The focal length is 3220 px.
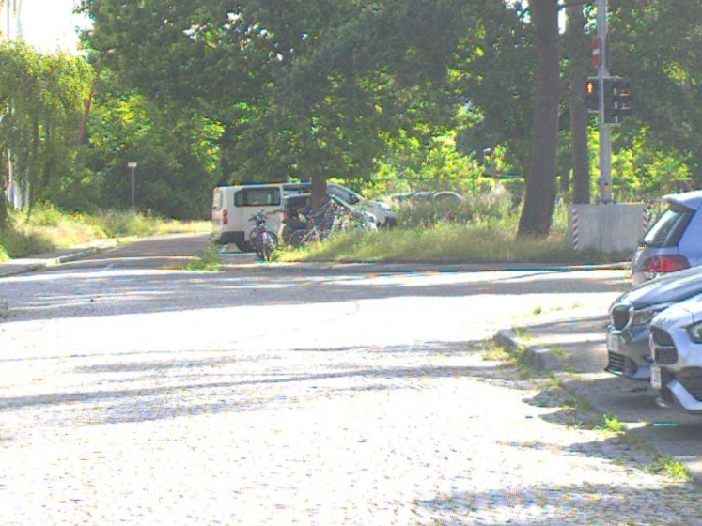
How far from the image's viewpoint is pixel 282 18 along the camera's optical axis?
78.6 m

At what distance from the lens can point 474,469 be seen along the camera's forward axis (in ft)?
57.1

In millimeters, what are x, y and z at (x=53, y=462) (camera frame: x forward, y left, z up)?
(17746, 1642, -1093)

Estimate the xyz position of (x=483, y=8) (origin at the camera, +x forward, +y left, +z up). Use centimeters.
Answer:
(6494, -267, 509)

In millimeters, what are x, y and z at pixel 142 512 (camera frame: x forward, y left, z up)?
(14967, 971, -1153)

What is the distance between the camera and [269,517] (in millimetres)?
14737

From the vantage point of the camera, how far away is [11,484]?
1662 centimetres

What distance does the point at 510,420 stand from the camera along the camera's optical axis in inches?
835

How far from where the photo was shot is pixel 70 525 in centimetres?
1441

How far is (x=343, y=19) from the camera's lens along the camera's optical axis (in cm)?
7886

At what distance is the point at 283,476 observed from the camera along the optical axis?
16866mm

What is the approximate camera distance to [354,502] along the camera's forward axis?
1545cm

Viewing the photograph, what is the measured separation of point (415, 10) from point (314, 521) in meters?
52.8
